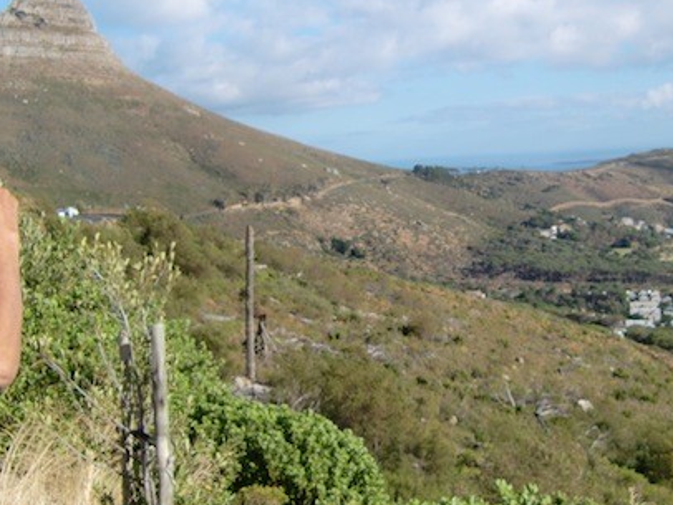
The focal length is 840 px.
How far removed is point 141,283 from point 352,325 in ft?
64.6

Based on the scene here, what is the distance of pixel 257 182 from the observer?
59.7m

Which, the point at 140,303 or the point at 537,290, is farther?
the point at 537,290

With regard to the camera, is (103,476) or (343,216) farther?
(343,216)

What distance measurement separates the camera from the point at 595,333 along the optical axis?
3480cm

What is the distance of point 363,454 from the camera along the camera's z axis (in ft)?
28.2

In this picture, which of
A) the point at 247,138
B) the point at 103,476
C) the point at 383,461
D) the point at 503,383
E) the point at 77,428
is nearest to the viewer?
the point at 103,476

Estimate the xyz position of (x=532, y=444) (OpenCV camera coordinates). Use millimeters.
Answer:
(3512, 3428, 15000)

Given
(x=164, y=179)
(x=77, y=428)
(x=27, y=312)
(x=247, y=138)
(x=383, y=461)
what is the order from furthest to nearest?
(x=247, y=138) > (x=164, y=179) > (x=383, y=461) > (x=27, y=312) > (x=77, y=428)

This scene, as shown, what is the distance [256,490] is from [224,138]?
190 ft

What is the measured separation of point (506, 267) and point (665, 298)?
39.7ft

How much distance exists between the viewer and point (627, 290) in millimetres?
63416

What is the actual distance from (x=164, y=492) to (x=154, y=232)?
21.3 m

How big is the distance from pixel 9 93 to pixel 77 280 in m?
58.5

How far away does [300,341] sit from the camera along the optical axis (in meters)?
19.5

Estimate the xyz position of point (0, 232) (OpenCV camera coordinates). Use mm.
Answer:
(-712, -47, 1931)

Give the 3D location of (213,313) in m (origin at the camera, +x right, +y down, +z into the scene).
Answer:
(-2.81, 1.40, 20.39)

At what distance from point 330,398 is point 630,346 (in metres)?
22.6

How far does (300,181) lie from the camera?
63.2m

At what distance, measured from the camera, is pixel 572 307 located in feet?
180

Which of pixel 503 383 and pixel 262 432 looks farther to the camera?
pixel 503 383

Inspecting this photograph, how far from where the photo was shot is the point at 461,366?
70.3ft

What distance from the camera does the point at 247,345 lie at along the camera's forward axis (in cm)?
1491
